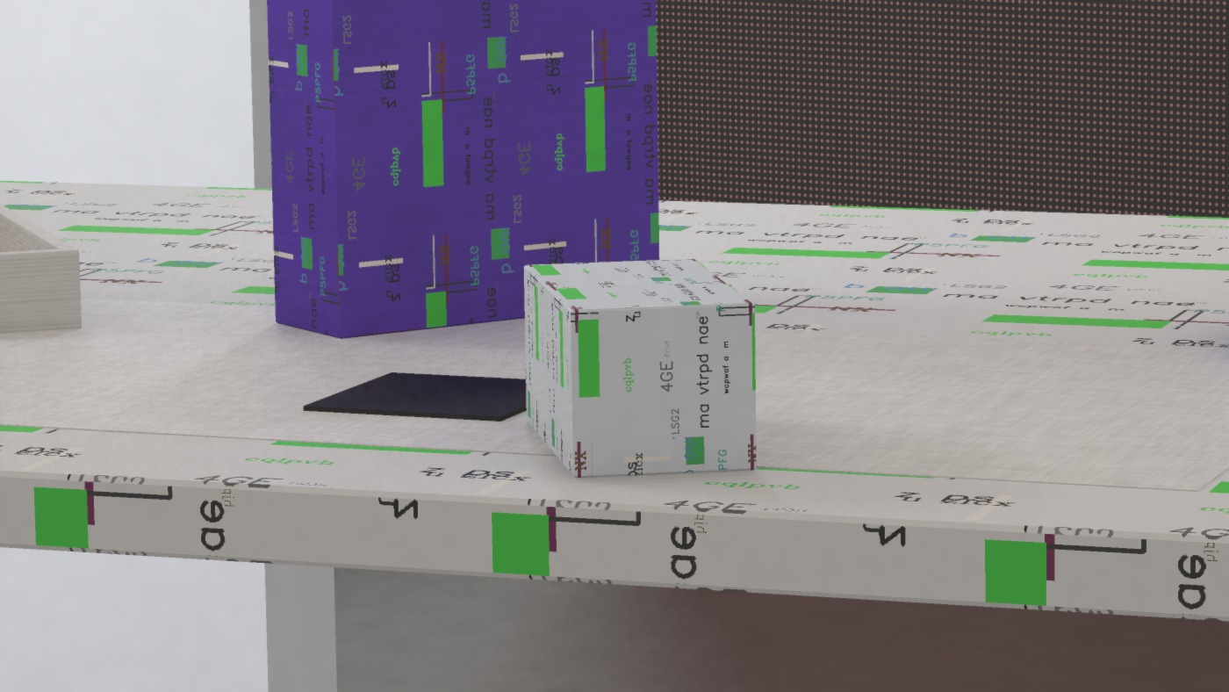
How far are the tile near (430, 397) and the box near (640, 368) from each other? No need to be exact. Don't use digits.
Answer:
Nineteen centimetres
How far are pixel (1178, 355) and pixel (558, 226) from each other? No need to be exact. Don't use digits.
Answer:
Thirty centimetres
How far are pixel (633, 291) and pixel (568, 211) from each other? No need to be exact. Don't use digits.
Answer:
Thirty-six centimetres
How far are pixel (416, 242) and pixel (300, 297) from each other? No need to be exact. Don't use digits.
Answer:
Six centimetres
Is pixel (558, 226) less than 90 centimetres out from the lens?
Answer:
No
